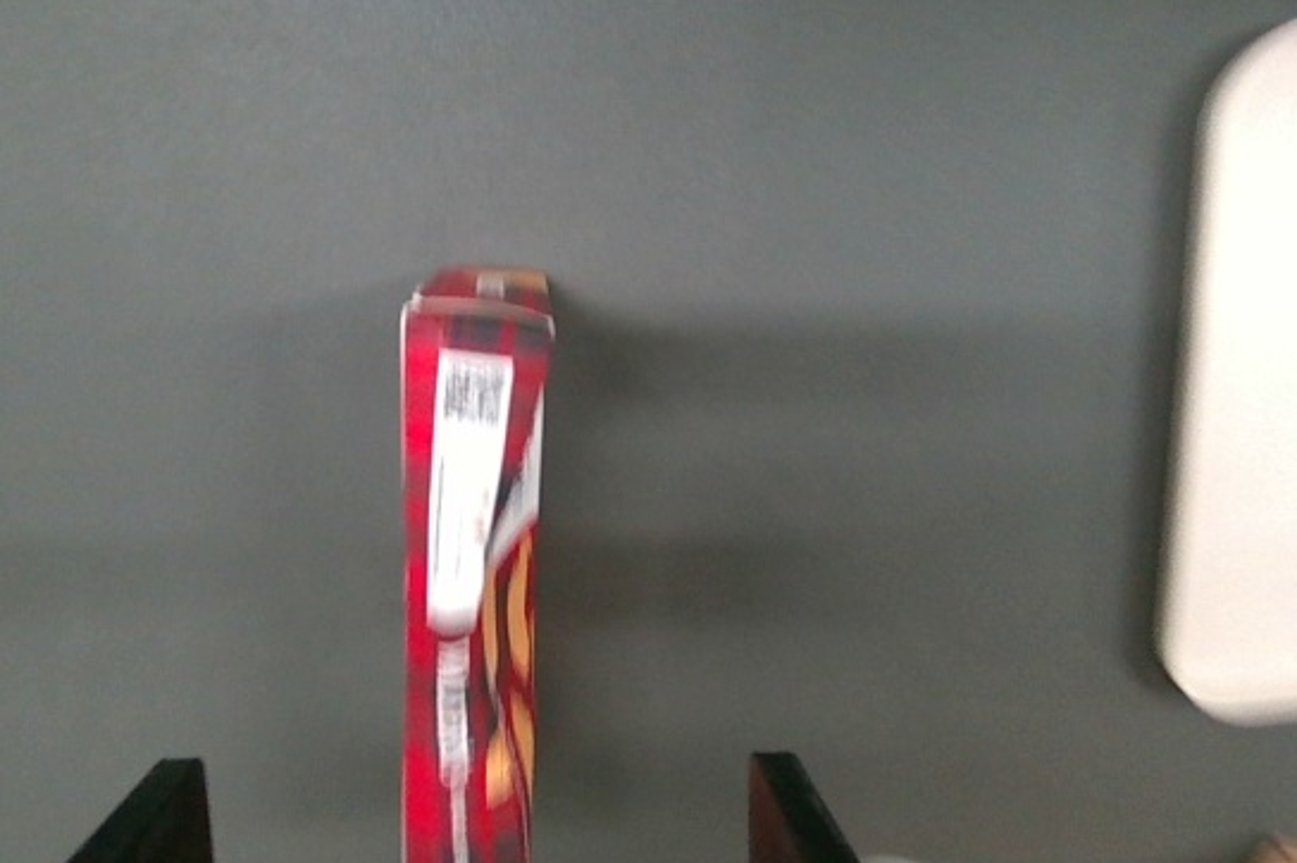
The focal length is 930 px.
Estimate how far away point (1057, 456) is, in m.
0.359
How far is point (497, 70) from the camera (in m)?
0.317
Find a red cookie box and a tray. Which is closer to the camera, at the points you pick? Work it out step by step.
Red cookie box: at (478, 692), depth ≈ 26.8 cm
Tray: at (1229, 404), depth ≈ 35.1 cm
Comparison: 26.8 < 35.1
Closer to the camera: red cookie box
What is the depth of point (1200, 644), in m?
0.381
